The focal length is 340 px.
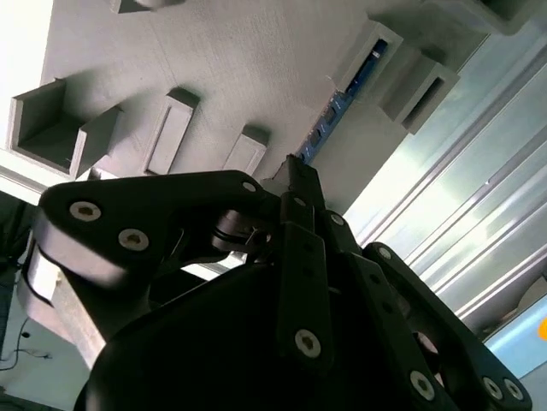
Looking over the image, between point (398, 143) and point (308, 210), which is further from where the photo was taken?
point (398, 143)

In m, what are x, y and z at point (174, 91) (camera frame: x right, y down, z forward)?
(-0.056, -0.064, 0.194)

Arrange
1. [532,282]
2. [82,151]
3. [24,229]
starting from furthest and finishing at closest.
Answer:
[24,229] > [532,282] > [82,151]

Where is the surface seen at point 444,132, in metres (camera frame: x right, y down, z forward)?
(0.107, -0.044, 0.210)

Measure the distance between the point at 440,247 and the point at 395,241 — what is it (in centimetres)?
3.6

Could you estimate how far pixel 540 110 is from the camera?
0.201 meters

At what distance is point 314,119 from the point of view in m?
0.203

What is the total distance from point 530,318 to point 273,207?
240 mm

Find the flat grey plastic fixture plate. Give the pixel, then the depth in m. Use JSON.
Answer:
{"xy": [214, 68], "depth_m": 0.189}

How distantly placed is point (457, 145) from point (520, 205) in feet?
0.237

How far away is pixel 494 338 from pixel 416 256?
8.9 cm

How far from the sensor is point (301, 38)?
180mm

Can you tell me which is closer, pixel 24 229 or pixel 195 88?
pixel 195 88

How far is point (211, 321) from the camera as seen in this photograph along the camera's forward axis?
0.070 m

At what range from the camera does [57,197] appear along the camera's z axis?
0.250ft

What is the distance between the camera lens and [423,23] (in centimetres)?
17.4

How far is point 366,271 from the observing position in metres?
0.098

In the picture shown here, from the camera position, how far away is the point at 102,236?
0.238 feet
